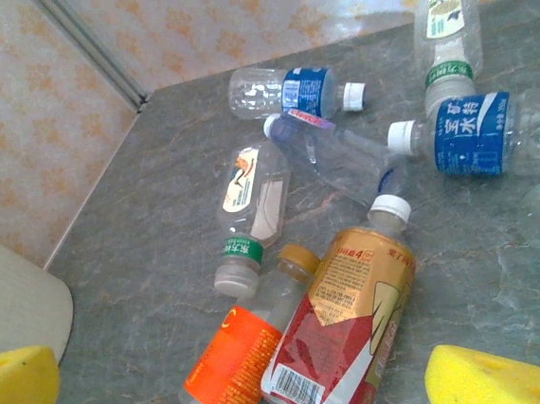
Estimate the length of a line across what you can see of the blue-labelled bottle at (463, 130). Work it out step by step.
True size: about 6.0 cm
Edges: (463, 97), (463, 174)
Size in the image = 174 - 97 = 77 px
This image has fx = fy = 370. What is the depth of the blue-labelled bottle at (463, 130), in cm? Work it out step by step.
Distance = focal length * true size / size in the image = 370 * 6.0 / 77 = 28.8 cm
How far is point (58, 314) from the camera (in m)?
0.472
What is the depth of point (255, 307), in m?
0.301
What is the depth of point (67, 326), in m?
0.480
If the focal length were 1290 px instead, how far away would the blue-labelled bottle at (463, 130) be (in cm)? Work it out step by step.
Distance = focal length * true size / size in the image = 1290 * 6.0 / 77 = 100.5 cm
